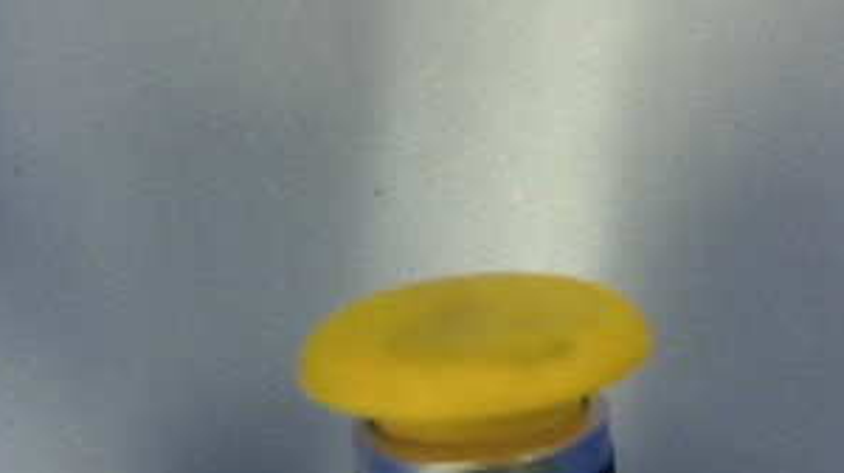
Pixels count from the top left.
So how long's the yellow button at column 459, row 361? 0.039 meters
